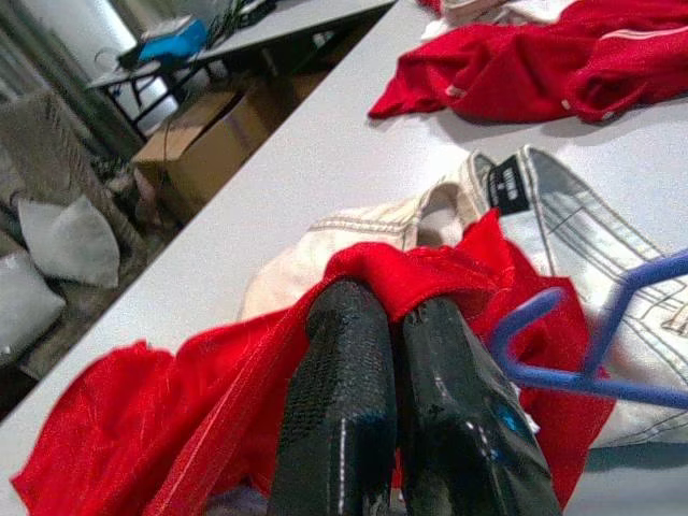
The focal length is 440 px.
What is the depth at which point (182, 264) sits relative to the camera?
54.8 cm

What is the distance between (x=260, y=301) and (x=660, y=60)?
420 mm

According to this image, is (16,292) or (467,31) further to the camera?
(16,292)

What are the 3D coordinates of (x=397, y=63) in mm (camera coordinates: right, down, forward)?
(77, -291, 651)

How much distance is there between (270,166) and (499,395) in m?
0.611

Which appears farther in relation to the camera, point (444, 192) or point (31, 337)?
point (31, 337)

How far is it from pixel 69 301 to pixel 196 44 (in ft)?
2.628

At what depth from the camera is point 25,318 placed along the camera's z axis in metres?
0.961

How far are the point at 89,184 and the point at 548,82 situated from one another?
102.1 cm

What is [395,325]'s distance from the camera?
7.4 cm

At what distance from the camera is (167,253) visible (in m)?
0.585

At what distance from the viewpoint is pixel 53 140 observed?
1.009 metres

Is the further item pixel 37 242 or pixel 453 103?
pixel 37 242

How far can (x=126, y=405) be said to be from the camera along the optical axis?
33.4 cm

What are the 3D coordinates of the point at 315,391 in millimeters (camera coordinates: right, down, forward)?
(-4, 19, 62)

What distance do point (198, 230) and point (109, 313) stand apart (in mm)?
150

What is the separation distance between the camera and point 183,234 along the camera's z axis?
0.602 metres

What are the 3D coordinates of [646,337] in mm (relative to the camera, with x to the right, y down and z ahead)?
(154, 40, 222)

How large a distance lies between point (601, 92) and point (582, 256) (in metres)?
0.240

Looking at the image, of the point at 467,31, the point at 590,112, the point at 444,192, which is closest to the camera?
the point at 444,192

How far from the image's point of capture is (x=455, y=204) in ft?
0.906

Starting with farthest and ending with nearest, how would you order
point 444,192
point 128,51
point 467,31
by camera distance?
point 128,51 → point 467,31 → point 444,192

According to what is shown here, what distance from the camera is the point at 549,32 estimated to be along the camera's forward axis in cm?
46.2
